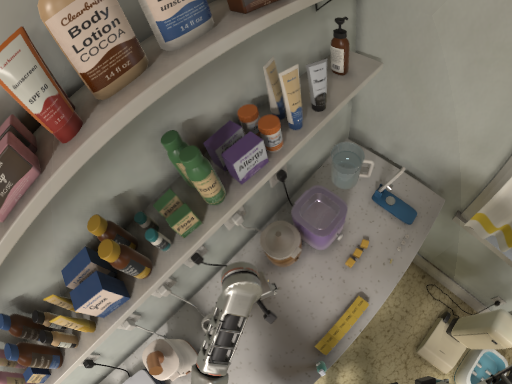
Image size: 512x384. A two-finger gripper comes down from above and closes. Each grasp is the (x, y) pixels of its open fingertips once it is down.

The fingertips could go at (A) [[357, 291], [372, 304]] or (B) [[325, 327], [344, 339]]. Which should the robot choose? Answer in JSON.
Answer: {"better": "B", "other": "slips"}

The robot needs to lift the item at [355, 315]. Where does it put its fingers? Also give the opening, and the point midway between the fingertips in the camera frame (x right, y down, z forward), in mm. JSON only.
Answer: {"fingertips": [[334, 319], [350, 331]], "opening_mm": 72, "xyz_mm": [290, 446, 762]}

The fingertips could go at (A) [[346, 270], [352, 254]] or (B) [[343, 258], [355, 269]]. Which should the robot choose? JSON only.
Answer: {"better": "B", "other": "blocked"}

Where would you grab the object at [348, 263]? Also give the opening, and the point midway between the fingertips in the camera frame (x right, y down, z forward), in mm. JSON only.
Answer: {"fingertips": [[343, 254], [356, 271]], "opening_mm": 79, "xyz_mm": [336, 254, 867]}

